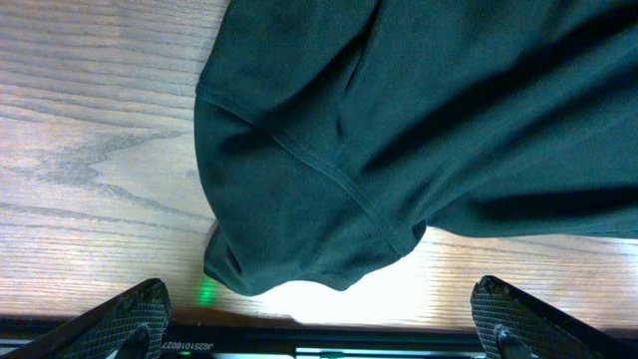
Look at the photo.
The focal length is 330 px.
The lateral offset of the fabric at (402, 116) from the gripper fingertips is 50 mm to the right.
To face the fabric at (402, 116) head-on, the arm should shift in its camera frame up.
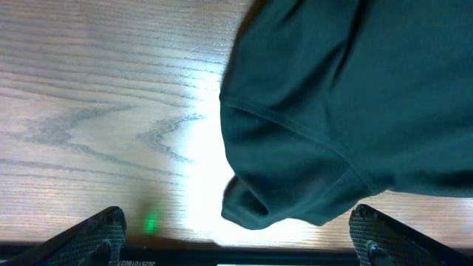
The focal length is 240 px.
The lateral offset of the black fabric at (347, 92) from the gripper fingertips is 93 mm to the right.
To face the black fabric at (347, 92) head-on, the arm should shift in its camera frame up.
